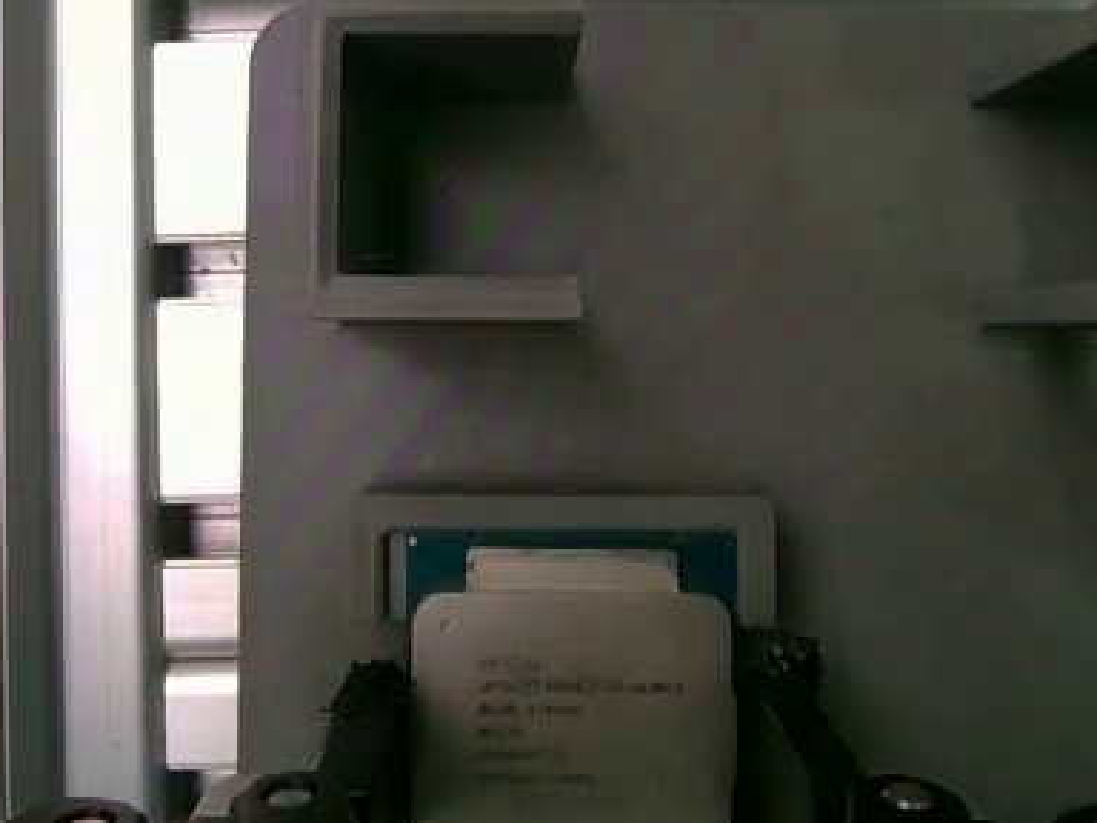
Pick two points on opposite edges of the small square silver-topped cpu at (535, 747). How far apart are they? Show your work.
True span ~ 4.1 cm
Edges: (418, 747), (735, 747)
Span in the image = 735 - 418 = 317 px
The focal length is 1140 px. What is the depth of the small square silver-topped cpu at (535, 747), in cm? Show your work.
Depth = focal length * true span / span in the image = 1140 * 4.1 / 317 = 14.7 cm
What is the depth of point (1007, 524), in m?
0.166
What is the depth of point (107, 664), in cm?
17.2
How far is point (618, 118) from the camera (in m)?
0.170
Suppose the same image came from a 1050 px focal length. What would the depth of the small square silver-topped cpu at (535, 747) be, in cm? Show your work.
Depth = focal length * true span / span in the image = 1050 * 4.1 / 317 = 13.6 cm
